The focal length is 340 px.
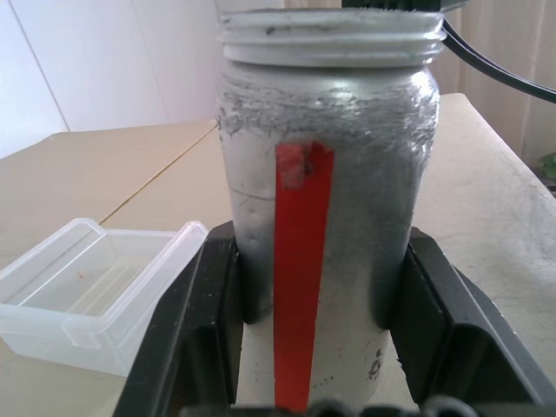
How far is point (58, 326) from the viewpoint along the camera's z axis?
0.155 meters

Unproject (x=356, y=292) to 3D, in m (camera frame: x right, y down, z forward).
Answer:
(0.016, 0.017, 0.070)

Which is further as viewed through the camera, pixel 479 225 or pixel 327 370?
pixel 479 225

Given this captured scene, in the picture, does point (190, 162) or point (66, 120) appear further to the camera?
point (66, 120)

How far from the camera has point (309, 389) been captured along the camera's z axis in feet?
0.275

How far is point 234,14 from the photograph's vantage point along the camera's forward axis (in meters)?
0.058

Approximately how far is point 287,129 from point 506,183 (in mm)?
299

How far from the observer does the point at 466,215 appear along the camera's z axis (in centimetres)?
25.6

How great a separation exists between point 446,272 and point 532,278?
168mm

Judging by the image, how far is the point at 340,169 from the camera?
59 mm

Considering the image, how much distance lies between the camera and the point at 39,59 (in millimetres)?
699

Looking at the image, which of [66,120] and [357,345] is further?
[66,120]

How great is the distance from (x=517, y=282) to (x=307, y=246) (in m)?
0.186

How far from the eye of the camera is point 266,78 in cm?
5.8

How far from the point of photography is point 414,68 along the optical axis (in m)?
0.059

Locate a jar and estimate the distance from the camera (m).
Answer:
(326, 217), 0.061 m

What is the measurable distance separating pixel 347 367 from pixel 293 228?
43 mm

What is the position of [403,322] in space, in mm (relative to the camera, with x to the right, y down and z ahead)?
(28, 25, 76)
